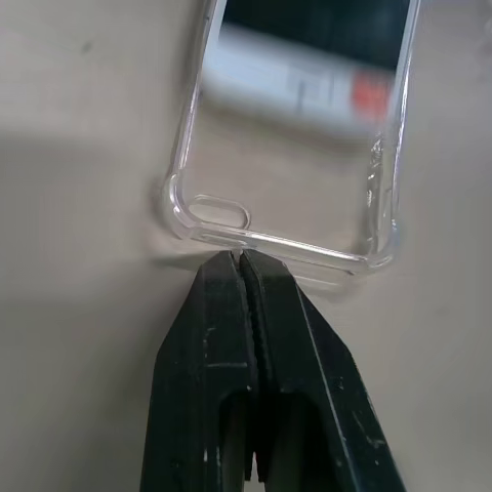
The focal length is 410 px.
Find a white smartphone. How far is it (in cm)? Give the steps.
Location: (322, 64)
Endpoints: (202, 68), (406, 68)
Size in pixels = 406 − 202 = 204 px
Physical size ≈ 5.7 cm
Depth = focal length × physical size ÷ size in pixels = 410 × 5.7 ÷ 204 = 11.5 cm
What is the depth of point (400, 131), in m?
0.11
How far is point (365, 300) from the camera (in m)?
0.11
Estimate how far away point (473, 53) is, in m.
0.12
